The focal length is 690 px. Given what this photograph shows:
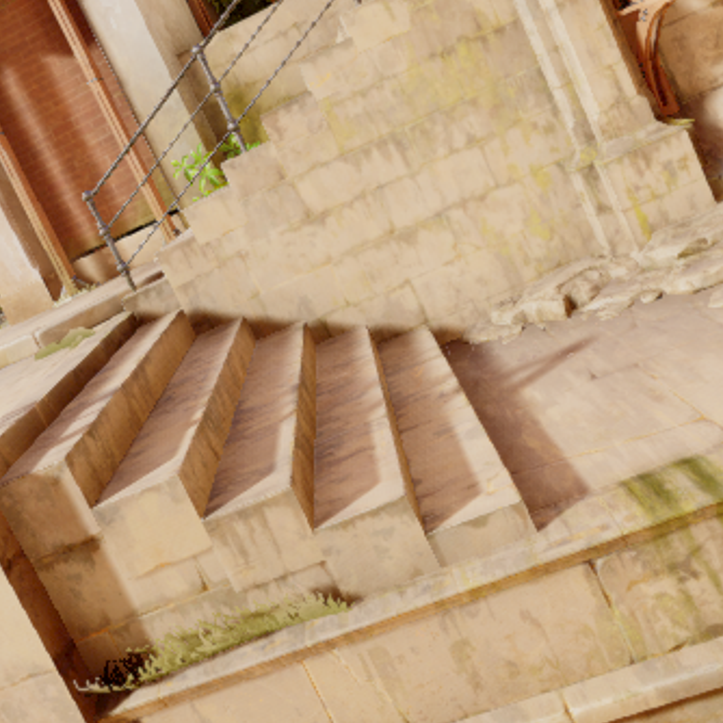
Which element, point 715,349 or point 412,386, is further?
point 412,386

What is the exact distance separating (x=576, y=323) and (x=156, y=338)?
3.15m

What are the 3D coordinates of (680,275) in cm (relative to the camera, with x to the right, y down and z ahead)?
(217, -65, 522)

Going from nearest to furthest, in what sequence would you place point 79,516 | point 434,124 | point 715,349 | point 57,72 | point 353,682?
point 79,516 < point 353,682 < point 715,349 < point 434,124 < point 57,72

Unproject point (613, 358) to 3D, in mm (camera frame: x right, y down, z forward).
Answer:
(1561, -77, 4811)

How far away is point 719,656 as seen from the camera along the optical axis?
11.5 ft

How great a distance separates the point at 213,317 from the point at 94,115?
12.4ft

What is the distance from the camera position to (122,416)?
13.3ft

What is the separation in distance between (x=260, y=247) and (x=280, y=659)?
3.36 metres

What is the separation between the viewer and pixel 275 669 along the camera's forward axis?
11.7 feet

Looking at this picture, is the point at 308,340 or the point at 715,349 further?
the point at 308,340

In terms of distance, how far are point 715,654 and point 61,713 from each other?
2.97m

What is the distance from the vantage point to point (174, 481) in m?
3.34

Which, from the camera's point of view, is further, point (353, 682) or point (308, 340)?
point (308, 340)

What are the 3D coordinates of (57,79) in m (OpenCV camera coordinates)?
(-3.78, -3.50, 7.70)

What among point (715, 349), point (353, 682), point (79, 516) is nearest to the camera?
point (79, 516)

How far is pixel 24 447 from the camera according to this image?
370cm

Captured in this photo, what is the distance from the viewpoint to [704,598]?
3.54 m

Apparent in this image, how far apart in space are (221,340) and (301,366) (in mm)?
880

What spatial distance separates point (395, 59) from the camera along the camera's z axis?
17.8ft

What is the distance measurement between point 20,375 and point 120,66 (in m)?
4.07

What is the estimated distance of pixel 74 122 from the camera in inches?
311

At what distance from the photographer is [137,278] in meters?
6.86
